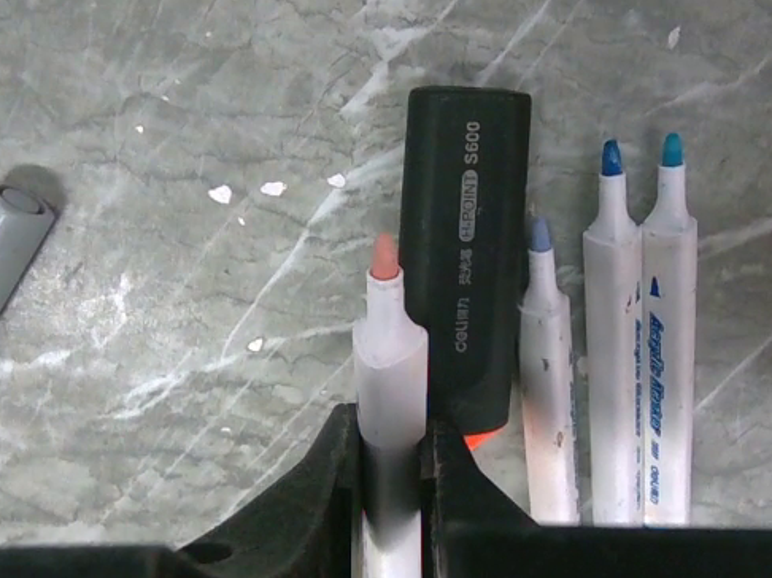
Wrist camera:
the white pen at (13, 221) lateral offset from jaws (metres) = 0.077 left
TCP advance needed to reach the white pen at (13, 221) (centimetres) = 2.4
